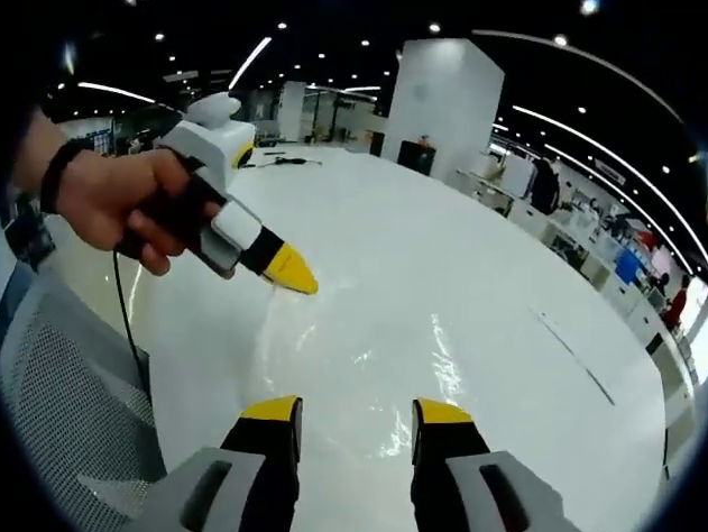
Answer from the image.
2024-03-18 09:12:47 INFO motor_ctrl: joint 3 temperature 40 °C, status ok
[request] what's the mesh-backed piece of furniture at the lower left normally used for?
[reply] sitting on
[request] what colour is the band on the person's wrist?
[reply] black
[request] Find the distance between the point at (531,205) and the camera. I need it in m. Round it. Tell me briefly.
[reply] Around 1.8 meters.
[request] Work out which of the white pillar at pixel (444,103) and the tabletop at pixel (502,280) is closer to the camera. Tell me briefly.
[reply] The tabletop is in front.
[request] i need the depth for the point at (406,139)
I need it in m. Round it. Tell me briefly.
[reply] Roughly 2.5 meters.
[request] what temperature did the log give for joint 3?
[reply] 40 °C
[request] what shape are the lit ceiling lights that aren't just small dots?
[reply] long thin strips
